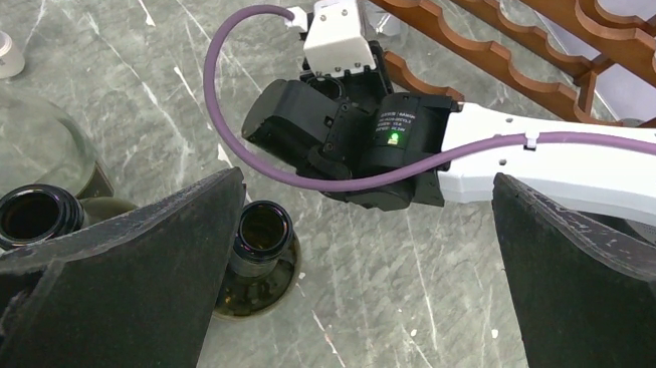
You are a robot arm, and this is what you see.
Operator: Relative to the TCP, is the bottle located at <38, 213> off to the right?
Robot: No.
